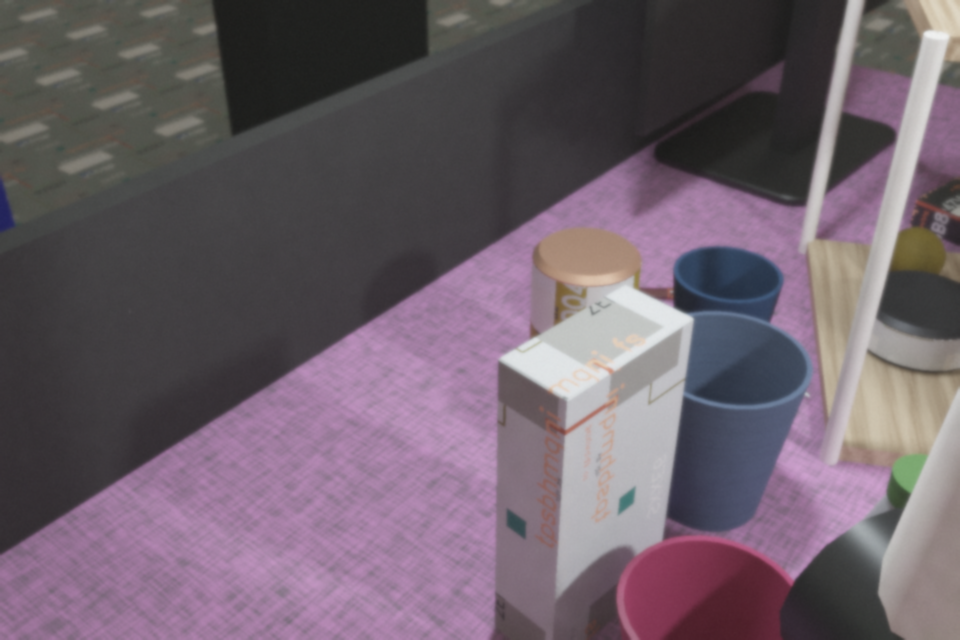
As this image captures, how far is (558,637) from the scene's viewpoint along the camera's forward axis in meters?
0.50

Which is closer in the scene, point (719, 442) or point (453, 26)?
point (719, 442)

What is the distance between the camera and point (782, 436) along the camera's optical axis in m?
0.55

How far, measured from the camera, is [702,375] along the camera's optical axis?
0.61 meters

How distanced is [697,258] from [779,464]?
0.14m

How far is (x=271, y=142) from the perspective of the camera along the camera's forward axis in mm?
626

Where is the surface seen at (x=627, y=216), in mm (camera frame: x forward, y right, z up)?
(907, 131, 92)

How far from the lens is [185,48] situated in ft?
12.69

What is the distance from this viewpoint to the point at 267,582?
56.0cm

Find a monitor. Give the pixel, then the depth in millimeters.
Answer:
[741,129], 1038 millimeters

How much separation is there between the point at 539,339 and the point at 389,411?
0.25 m

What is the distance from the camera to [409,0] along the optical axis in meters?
2.58

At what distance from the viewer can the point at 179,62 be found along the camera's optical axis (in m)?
3.75

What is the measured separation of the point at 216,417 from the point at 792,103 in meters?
0.61

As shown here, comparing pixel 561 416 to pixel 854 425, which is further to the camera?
pixel 854 425

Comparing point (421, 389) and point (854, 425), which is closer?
point (854, 425)

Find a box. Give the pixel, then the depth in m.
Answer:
[584,461], 0.446 m

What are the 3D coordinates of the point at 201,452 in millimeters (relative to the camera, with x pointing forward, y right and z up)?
(648, -176, -84)

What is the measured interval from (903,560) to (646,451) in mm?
188
